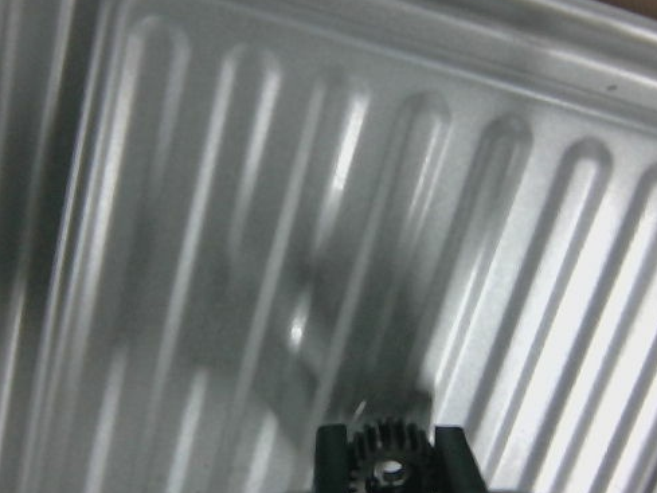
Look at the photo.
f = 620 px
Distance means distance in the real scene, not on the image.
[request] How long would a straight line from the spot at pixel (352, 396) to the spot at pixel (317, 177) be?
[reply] 2 in
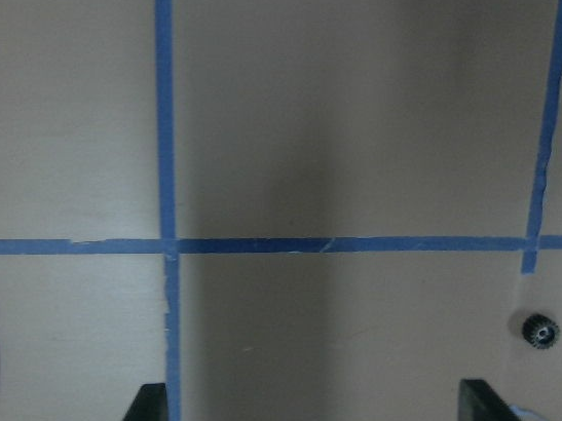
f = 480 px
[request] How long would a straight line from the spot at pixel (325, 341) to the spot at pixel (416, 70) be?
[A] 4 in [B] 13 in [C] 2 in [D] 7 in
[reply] D
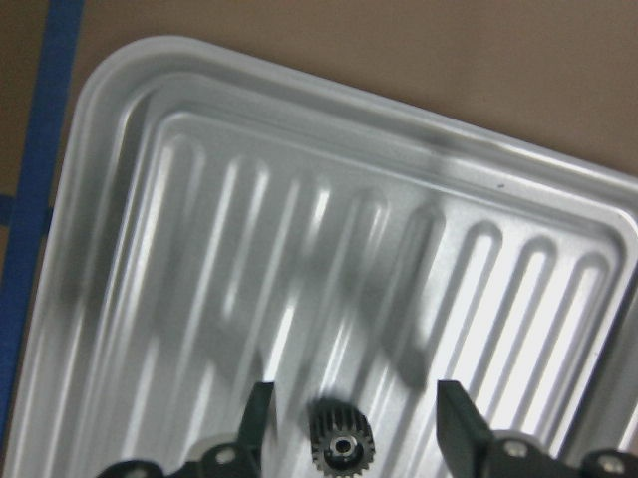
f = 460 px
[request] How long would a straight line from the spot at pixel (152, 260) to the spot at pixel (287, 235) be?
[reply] 2 in
